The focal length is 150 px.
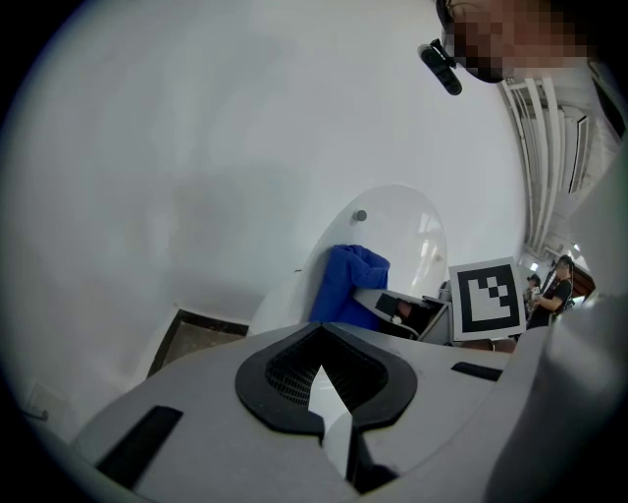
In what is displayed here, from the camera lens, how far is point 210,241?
0.45 m

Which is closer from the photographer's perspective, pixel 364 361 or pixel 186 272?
pixel 364 361

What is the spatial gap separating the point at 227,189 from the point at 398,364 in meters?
0.52

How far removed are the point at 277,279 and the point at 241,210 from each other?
277 millimetres

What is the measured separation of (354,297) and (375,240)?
9.9 centimetres

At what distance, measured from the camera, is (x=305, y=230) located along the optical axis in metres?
0.51

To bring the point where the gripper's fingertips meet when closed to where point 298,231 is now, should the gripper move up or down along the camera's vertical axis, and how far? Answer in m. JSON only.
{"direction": "up", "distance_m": 0.120}

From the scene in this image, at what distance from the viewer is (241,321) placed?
0.60m

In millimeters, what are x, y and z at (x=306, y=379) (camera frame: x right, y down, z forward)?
(-7, 88, 82)

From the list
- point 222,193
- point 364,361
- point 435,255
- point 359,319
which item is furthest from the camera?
point 222,193

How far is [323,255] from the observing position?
198 millimetres

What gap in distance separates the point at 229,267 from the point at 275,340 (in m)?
0.51

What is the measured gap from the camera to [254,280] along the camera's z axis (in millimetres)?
533

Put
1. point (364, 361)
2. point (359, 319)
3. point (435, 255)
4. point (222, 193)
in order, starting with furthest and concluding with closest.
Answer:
point (222, 193) → point (435, 255) → point (359, 319) → point (364, 361)

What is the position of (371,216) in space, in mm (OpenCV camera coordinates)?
(84, -52, 215)

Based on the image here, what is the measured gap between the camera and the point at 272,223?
471mm

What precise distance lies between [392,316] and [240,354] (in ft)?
0.48

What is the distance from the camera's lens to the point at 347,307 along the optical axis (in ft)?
0.67

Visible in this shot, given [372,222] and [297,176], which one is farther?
[297,176]

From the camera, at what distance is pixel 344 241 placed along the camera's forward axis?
0.21m

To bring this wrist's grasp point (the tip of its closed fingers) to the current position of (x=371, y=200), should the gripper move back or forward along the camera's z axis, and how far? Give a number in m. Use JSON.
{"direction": "forward", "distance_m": 0.096}

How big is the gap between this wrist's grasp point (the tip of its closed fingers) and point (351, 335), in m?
0.03

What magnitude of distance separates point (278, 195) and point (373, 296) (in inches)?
15.71

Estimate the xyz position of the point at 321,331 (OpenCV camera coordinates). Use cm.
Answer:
(0.4, 5.8, 9.8)

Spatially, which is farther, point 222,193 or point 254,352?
point 222,193

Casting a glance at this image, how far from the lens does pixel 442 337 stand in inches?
3.81

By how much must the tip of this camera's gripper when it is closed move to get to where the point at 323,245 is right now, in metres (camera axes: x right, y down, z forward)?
(0.001, -0.061, 0.086)
